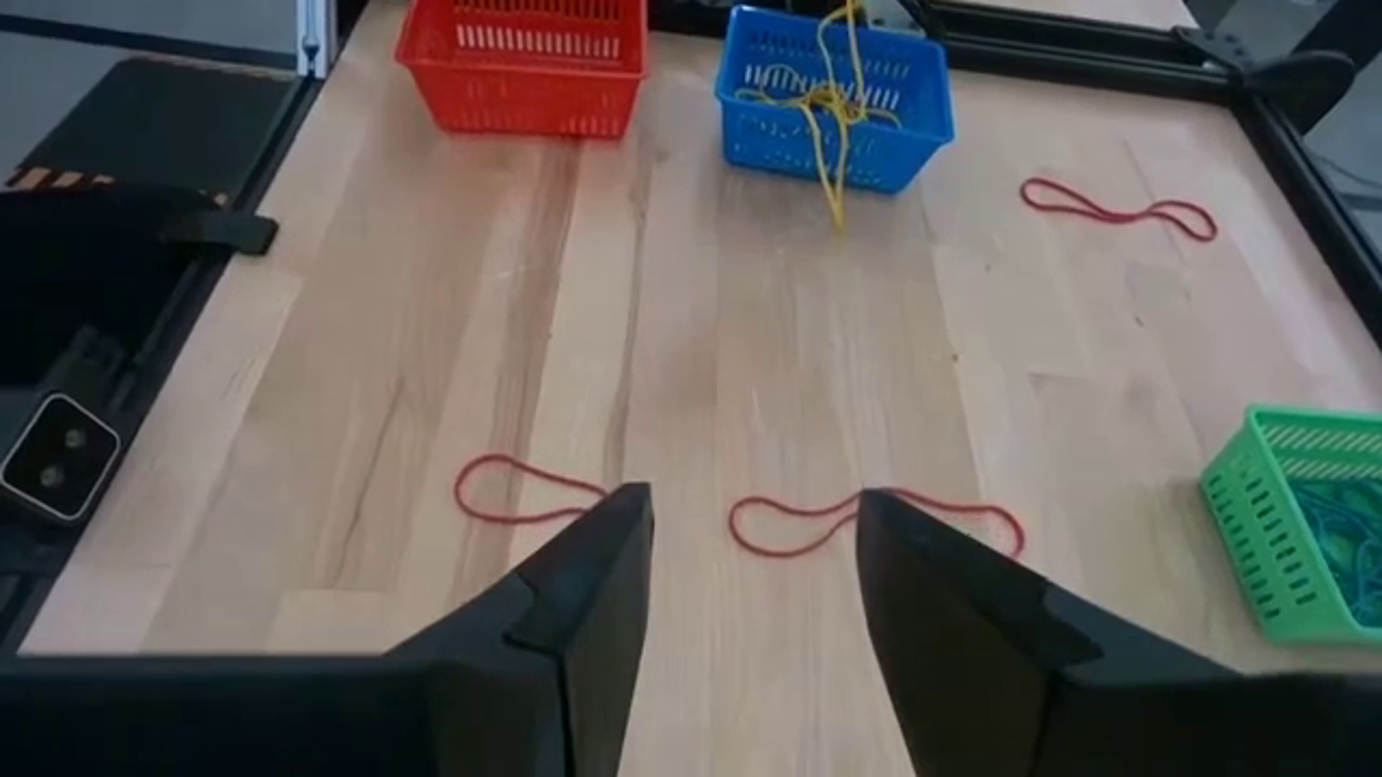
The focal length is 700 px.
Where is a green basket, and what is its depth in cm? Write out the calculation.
Pixel: (1298, 445)
Endpoints: (1291, 409), (1291, 639)
Apparent span = 639 - 409 = 230 px
Actual span: about 11.0 cm
Depth = focal length * actual span / apparent span = 700 * 11.0 / 230 = 33.5 cm
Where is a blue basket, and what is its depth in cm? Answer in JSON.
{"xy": [769, 39], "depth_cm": 50.1}
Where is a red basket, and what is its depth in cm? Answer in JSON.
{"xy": [564, 46], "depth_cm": 51.7}
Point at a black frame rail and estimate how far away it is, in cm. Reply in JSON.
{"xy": [1177, 63], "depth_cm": 60.9}
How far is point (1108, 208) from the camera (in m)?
0.506
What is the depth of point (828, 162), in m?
0.463
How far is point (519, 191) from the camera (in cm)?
44.7
